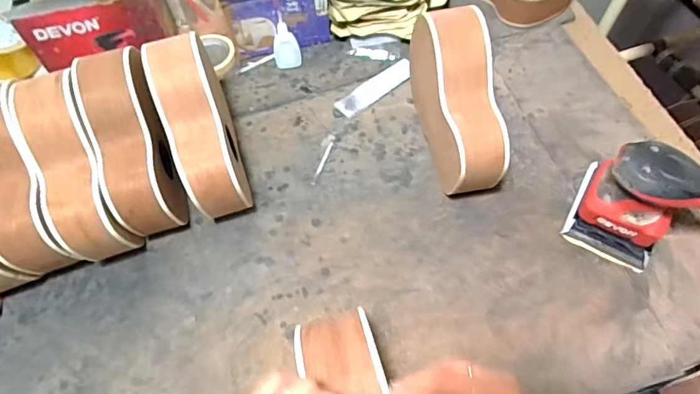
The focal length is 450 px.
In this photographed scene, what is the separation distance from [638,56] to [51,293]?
1.32 meters

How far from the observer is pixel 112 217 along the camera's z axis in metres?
0.53

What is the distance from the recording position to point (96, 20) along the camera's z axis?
676 millimetres

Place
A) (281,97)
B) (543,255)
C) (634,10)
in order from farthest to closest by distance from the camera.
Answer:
(634,10) > (281,97) > (543,255)

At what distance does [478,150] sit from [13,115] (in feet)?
1.77

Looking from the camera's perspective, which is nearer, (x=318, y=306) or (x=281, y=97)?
(x=318, y=306)

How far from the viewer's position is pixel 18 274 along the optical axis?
0.55m

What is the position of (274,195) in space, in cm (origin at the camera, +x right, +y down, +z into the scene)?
(-11.0, -0.2, 66.1)

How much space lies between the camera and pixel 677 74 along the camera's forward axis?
104.5 centimetres

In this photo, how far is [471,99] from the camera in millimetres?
551

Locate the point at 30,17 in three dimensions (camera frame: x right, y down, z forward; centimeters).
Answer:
(-45.2, -25.4, 64.5)

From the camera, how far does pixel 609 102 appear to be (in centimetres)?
70.2

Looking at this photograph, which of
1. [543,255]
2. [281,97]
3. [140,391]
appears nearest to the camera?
[140,391]

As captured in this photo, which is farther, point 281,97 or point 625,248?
point 281,97

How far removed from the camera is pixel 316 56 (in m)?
0.79

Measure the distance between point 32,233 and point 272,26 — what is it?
1.490 feet

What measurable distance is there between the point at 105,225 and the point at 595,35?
81.2 cm

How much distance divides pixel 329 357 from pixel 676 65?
1119mm

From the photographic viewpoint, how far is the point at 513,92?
2.387 feet

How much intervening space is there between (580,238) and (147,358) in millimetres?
572

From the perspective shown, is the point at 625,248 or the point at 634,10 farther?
the point at 634,10

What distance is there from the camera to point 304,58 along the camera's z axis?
2.575 ft

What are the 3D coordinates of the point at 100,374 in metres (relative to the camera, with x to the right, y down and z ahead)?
(-0.301, 0.214, 0.548)
